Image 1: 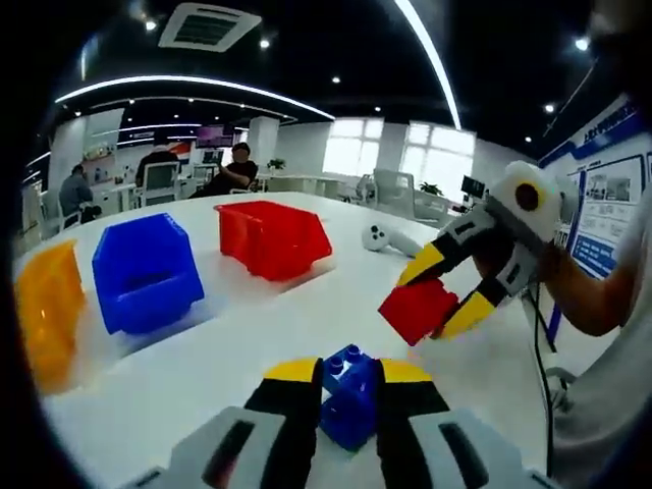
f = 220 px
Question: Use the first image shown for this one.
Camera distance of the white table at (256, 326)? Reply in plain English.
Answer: 195mm from the camera.

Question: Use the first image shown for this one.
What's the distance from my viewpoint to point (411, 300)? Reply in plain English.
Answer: Around 140mm.

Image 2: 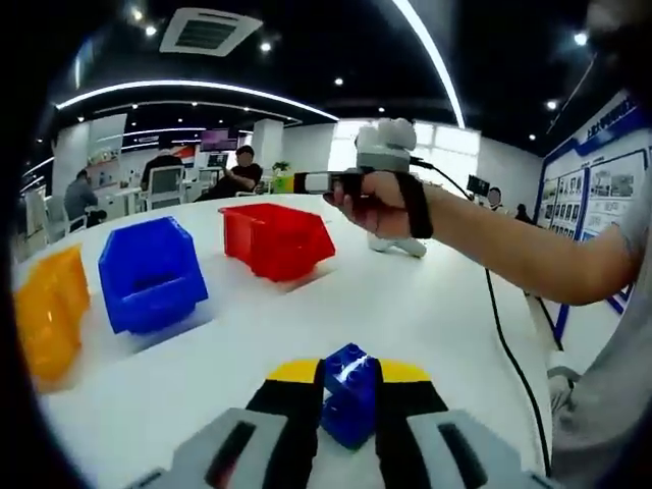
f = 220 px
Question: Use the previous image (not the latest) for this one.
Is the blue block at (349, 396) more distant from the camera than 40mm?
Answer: yes

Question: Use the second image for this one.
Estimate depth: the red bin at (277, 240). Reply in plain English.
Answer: Maybe 262mm.

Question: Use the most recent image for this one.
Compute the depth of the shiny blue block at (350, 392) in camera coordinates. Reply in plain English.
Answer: Its depth is about 98mm.

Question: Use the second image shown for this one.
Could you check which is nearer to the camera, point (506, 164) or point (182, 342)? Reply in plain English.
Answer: That would be point (182, 342).

